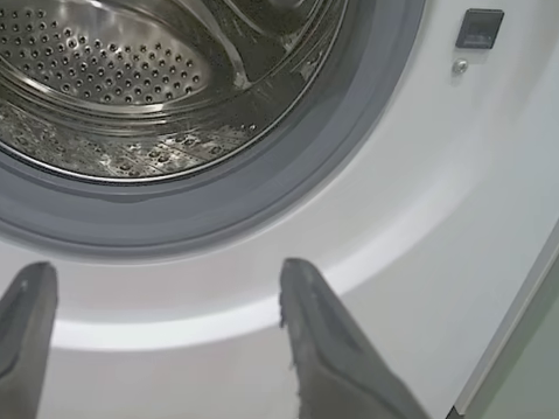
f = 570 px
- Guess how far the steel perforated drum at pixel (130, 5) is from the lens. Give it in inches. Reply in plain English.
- The range from the camera to the steel perforated drum at pixel (130, 5) is 26.5 inches.
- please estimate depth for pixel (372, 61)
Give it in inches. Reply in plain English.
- The picture puts pixel (372, 61) at a depth of 13.7 inches.
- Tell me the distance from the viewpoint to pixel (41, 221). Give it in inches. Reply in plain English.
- The range from the camera to pixel (41, 221) is 14.7 inches.
